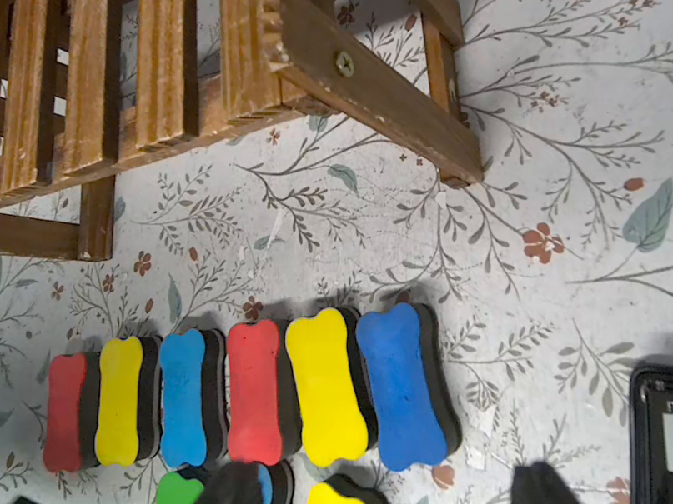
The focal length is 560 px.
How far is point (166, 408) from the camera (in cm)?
34.2
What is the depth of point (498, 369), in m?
0.277
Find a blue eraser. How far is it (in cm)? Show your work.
Location: (395, 335)
Edges: (370, 394), (442, 379)
Span in the image = sqrt((442 - 370)^2 + (394 - 379)^2) = 74 px
Real span: about 3.7 cm
Depth = focal length * real span / span in the image = 560 * 3.7 / 74 = 28.0 cm
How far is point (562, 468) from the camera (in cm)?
25.5
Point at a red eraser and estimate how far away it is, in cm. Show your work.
Location: (262, 439)
Edges: (230, 392), (295, 392)
Span in the image = 295 - 230 = 65 px
Real span: about 3.8 cm
Depth = focal length * real span / span in the image = 560 * 3.8 / 65 = 32.7 cm
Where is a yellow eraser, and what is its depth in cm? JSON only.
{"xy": [323, 359], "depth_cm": 30.0}
